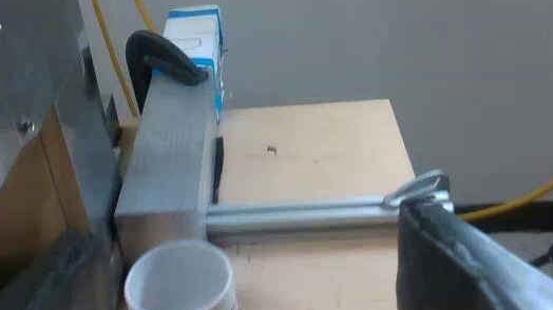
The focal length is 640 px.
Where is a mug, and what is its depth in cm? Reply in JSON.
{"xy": [179, 296], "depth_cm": 53.7}
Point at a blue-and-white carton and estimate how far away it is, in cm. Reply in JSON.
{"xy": [196, 53], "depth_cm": 80.5}
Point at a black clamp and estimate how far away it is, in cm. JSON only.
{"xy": [165, 58], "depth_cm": 76.8}
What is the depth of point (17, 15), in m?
0.424
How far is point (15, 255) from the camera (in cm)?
54.8
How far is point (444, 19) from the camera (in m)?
1.376
